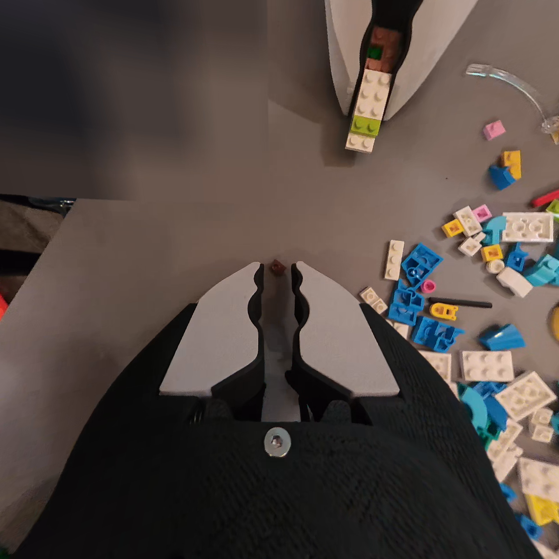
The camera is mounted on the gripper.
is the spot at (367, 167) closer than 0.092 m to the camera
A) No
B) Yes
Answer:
A
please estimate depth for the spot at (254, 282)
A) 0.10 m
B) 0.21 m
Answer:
A
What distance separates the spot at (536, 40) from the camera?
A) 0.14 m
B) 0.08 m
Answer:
A
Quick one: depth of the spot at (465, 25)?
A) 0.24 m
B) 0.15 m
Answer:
B
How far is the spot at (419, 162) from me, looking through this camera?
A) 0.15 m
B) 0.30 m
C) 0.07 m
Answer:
A
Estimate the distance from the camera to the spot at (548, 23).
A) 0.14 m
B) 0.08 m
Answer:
A
